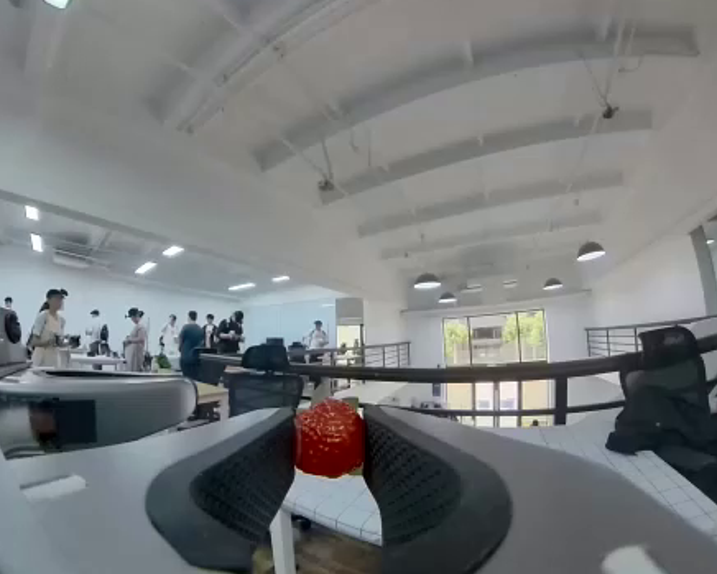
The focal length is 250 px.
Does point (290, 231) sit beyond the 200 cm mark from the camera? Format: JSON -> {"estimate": true}
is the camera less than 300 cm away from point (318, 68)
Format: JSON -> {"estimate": true}
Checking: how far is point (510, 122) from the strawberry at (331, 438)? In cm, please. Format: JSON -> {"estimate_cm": 404.9}
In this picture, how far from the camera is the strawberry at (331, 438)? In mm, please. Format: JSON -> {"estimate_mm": 93}
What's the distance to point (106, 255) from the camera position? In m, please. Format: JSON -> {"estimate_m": 4.159}
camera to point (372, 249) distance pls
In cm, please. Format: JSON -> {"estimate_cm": 638.9}
